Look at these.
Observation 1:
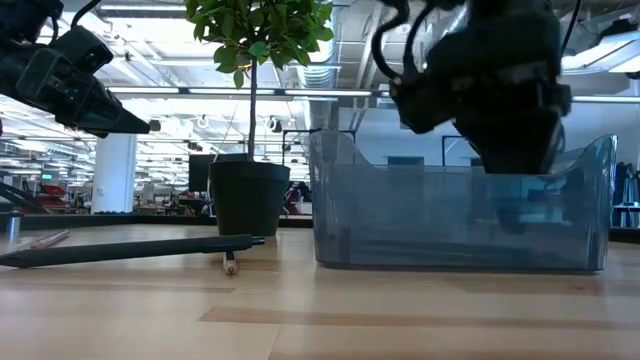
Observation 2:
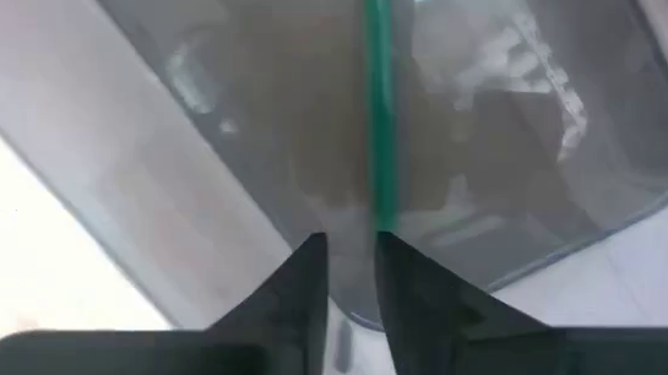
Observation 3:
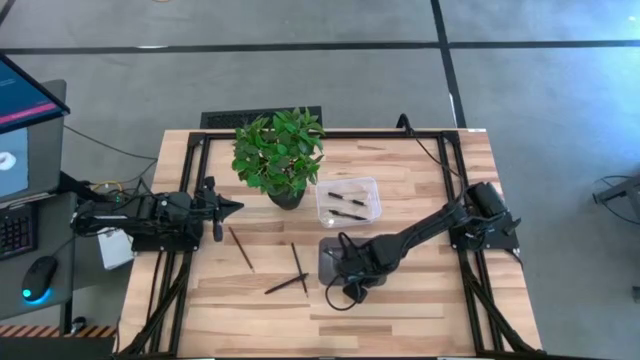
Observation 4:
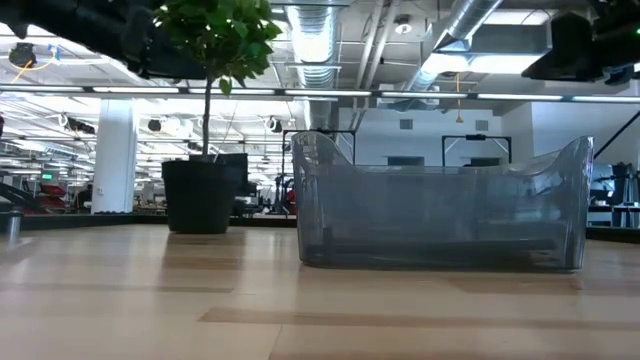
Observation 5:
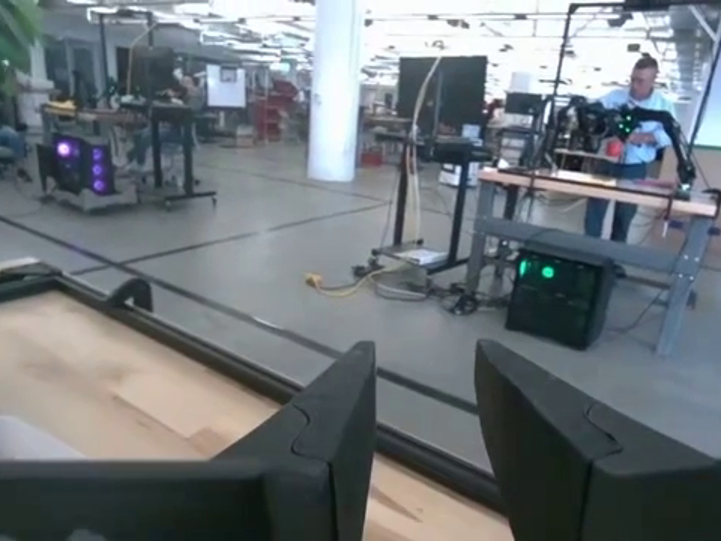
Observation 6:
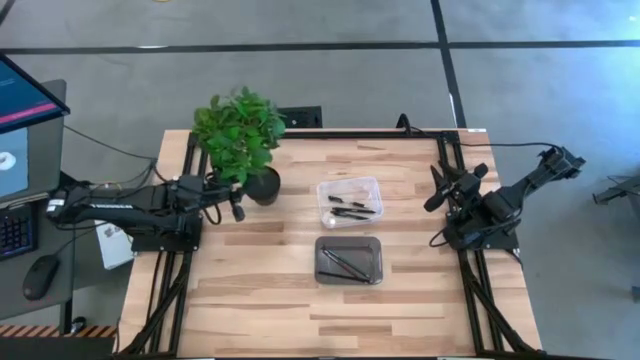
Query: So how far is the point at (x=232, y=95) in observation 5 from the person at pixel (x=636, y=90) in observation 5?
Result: 374.1 centimetres
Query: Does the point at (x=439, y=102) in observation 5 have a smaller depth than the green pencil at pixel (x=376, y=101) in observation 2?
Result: No
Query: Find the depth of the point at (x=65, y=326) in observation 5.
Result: 63.7 centimetres
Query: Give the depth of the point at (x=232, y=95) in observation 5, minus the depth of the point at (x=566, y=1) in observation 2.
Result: 496.8 centimetres
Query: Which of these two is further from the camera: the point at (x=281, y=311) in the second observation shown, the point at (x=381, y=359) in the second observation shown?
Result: The point at (x=381, y=359) in the second observation shown
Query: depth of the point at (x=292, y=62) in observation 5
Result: 530.0 centimetres
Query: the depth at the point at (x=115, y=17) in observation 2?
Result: 11.4 centimetres
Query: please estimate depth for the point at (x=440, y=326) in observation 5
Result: 276.8 centimetres
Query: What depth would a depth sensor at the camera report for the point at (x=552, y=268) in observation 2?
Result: 13.2 centimetres
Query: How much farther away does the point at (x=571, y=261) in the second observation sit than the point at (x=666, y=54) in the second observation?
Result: 2.2 centimetres
